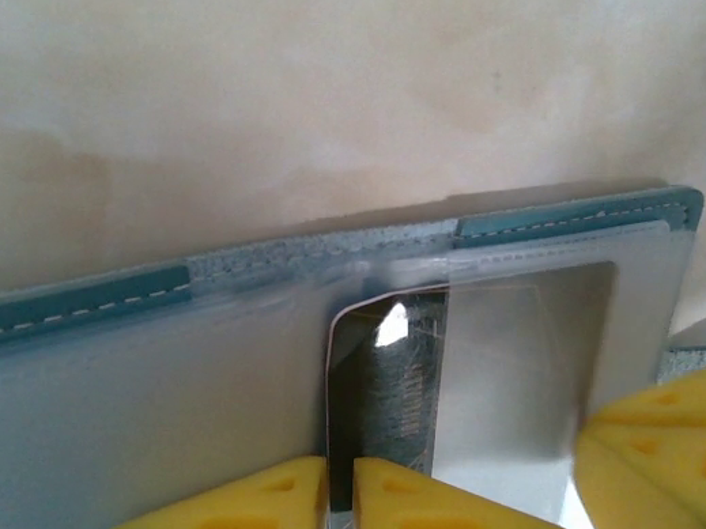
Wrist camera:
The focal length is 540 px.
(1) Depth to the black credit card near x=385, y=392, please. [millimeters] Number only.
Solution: 90
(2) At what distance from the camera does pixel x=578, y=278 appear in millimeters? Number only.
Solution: 103
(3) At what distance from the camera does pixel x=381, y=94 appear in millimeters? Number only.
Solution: 76
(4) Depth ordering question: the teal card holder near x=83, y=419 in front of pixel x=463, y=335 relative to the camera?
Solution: yes
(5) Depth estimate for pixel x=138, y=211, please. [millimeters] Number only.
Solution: 68
